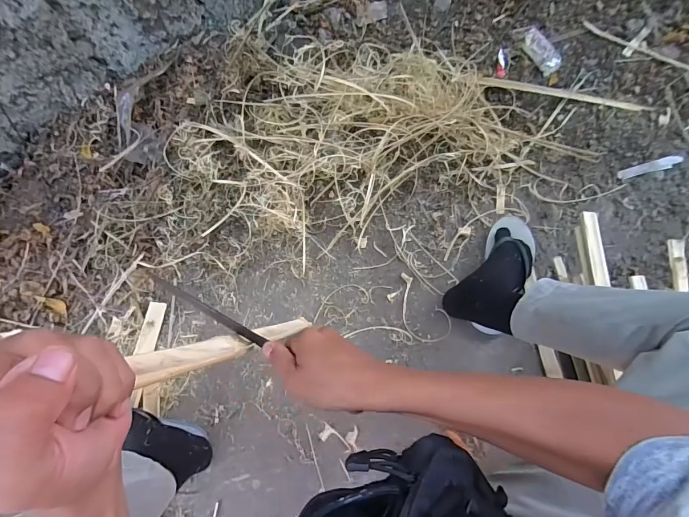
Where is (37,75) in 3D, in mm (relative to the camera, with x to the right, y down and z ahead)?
(-611, -364, 738)

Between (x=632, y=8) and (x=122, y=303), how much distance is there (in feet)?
4.55

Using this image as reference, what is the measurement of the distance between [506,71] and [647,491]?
918 millimetres

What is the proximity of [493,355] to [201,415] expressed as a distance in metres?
0.58

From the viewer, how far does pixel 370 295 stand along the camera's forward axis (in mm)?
789

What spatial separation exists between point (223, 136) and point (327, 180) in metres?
0.23

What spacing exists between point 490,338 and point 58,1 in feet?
3.31

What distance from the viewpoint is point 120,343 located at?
748 mm

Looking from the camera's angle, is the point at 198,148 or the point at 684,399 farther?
the point at 198,148

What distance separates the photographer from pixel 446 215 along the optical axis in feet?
2.73

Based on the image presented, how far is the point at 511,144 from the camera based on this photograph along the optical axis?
82.3cm

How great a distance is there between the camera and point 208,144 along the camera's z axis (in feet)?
2.50

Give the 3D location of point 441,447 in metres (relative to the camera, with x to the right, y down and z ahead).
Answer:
(0.077, 0.150, 0.293)

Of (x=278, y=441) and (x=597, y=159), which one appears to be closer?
(x=278, y=441)

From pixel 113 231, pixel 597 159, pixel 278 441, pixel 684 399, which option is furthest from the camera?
pixel 597 159

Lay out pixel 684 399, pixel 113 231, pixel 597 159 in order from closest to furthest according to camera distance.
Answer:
1. pixel 684 399
2. pixel 113 231
3. pixel 597 159

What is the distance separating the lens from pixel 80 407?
170 millimetres

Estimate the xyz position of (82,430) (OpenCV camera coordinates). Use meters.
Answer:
(-0.125, 0.082, 0.177)

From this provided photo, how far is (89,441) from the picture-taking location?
17.4cm

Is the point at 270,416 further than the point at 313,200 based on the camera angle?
No

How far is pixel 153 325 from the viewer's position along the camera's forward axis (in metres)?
0.76

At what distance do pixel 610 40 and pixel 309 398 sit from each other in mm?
1086

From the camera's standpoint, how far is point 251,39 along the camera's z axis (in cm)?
82.2
